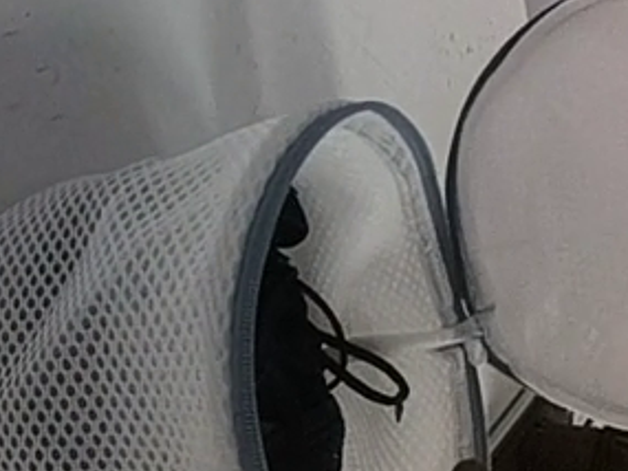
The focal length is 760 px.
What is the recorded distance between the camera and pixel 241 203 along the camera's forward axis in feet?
0.518

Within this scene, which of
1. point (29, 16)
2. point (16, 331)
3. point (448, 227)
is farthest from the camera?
point (448, 227)

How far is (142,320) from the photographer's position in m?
0.154

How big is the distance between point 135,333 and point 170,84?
168mm

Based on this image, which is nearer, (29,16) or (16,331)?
(16,331)

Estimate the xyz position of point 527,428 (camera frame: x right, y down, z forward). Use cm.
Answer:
(17.6, 15.9, 59.1)

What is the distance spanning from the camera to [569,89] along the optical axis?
0.831ft

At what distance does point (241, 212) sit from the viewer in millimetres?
156

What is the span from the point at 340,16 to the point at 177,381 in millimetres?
287

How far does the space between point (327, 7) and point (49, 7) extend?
17.2cm

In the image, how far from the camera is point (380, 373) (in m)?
0.268

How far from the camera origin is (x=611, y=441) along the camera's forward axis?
53.2 centimetres

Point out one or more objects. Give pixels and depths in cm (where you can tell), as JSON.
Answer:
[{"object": "bag", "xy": [93, 375], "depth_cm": 15.5}, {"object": "bra", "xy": [291, 386]}]

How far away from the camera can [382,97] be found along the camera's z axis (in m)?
0.426

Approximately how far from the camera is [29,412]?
0.519ft

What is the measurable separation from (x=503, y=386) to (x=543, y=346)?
1.085 feet

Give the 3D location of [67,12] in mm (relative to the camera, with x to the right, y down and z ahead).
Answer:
(-90, -81, 257)

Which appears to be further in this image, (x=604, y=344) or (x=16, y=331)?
(x=604, y=344)
